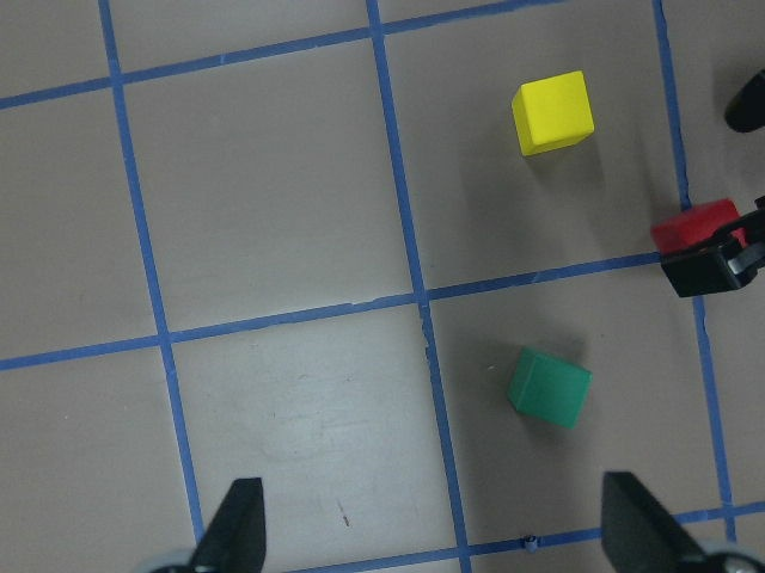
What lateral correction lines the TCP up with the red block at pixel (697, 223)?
Right: 9.0 inches
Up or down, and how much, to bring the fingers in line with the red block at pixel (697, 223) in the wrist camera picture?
Up: 3.0 inches
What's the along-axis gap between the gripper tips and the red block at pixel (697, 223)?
11.2 inches
